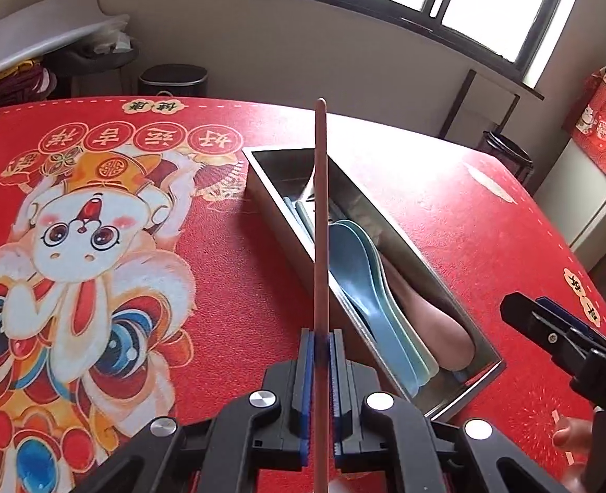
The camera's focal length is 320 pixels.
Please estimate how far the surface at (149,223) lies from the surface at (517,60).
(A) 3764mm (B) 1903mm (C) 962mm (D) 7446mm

B

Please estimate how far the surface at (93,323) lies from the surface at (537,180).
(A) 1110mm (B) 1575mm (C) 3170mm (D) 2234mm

D

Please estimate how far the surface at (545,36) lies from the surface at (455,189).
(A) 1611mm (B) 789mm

A

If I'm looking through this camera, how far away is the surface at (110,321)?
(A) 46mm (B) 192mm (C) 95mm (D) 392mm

B

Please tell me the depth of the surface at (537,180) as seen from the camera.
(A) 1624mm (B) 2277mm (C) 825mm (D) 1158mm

A

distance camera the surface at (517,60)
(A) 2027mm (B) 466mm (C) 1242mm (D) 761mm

C

